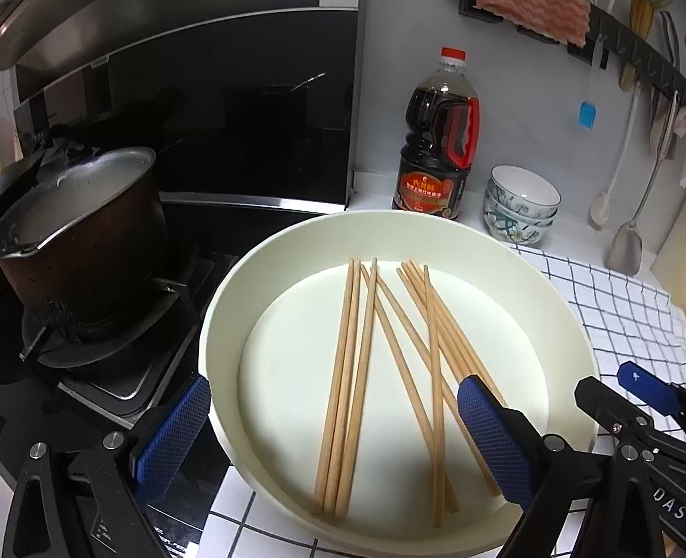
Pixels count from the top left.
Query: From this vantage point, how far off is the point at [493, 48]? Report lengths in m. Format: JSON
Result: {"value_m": 0.322}
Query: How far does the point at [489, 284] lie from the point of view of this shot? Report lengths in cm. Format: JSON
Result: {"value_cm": 29.3}
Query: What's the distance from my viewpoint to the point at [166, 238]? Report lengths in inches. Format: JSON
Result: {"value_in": 10.4}
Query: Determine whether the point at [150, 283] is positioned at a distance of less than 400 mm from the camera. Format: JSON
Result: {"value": true}
